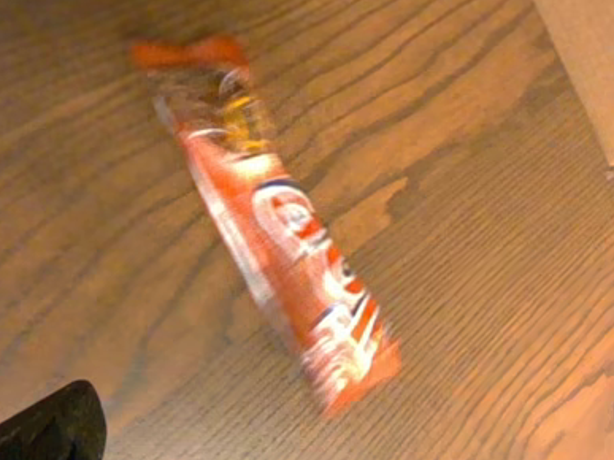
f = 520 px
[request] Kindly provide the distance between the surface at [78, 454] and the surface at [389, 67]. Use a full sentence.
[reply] The distance from the surface at [78, 454] to the surface at [389, 67] is 24.8 cm.
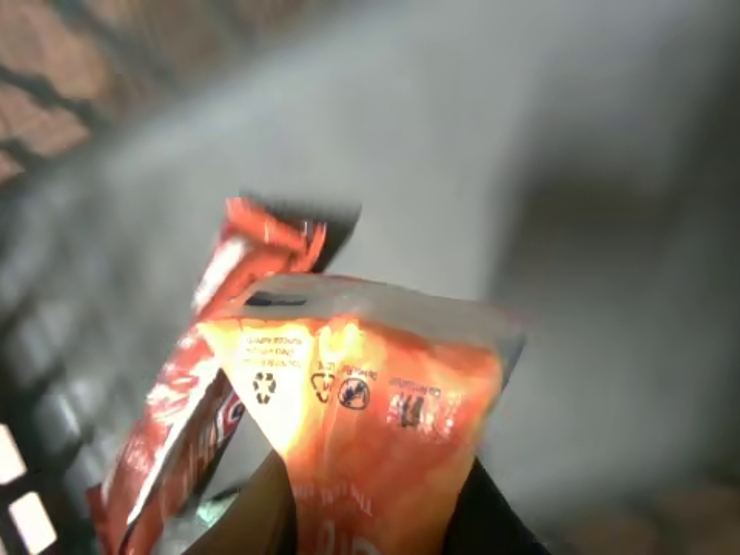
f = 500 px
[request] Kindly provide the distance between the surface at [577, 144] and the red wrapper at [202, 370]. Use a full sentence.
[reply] The distance from the surface at [577, 144] to the red wrapper at [202, 370] is 17.6 cm.
